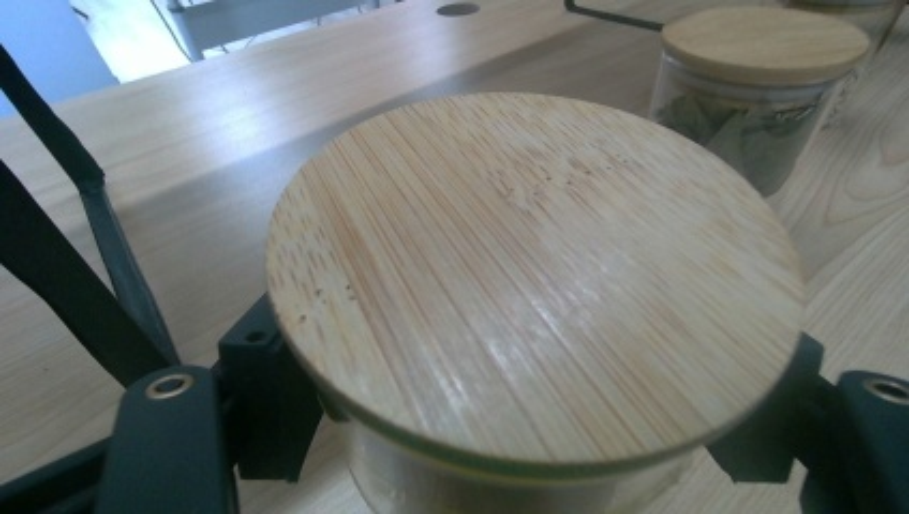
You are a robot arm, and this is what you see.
What's the minimum gripper opening that fits around the bamboo lid at (x=534, y=283), in centimetres? Tell me briefly. About 8.2 cm across.
How much distance separates the camera from the jar at (x=755, y=65), in centimetres? Tell me briefly. Estimated at 15.4 cm.
Let me know the depth of the bamboo lid at (x=534, y=283). Report lengths in centimetres. Tell me briefly. I'd say 7.2 cm.
